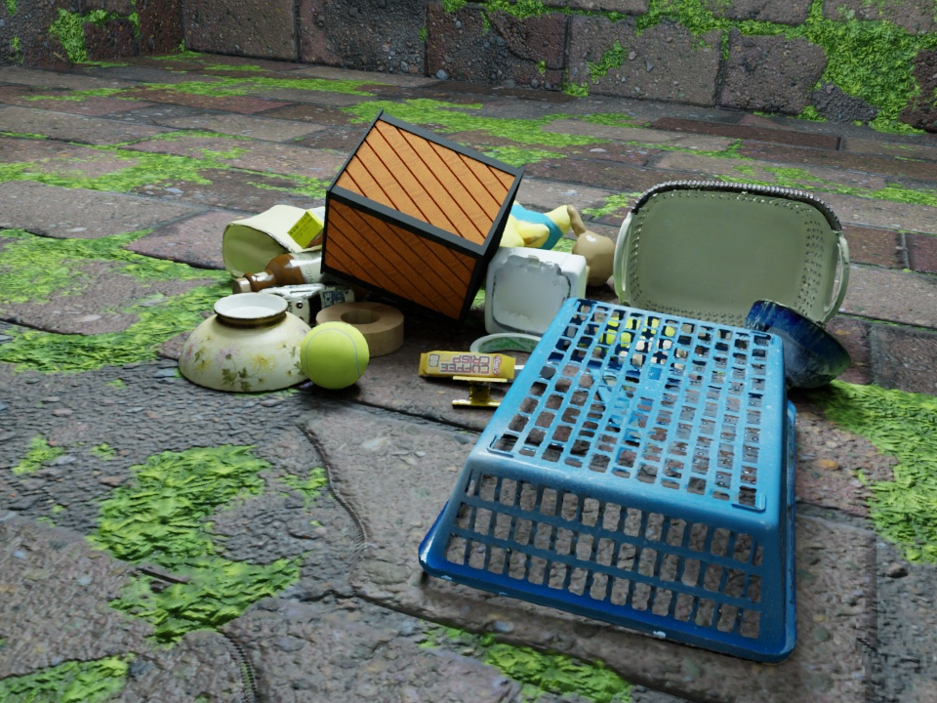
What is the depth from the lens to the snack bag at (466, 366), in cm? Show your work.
Edge pixels: (419, 363), (514, 366)
Real size across the view ≈ 9.5 cm
Size in pixels = √((514 − 419)² + (366 − 363)²) = 95 px
Focal length ≈ 900 px
Depth = focal length × real size / size in pixels = 900 × 9.5 / 95 = 90.0 cm
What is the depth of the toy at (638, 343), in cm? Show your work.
Edge pixels: (598, 340), (674, 340)
Real size across the view ≈ 8.1 cm
Size in pixels = 674 − 598 = 76 px
Depth = focal length × real size / size in pixels = 900 × 8.1 / 76 = 95.9 cm
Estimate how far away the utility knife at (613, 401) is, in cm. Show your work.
Edge pixels: (634, 369), (636, 437)
Real size across the view ≈ 6.7 cm
Size in pixels = √((636 − 634)² + (437 − 369)²) = 68 px
Depth = focal length × real size / size in pixels = 900 × 6.7 / 68 = 88.7 cm
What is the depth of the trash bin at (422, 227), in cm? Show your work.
Edge pixels: (331, 184), (496, 252)
Real size across the view ≈ 19.9 cm
Size in pixels = √((496 − 331)² + (252 − 184)²) = 178 px
Depth = focal length × real size / size in pixels = 900 × 19.9 / 178 = 100.6 cm
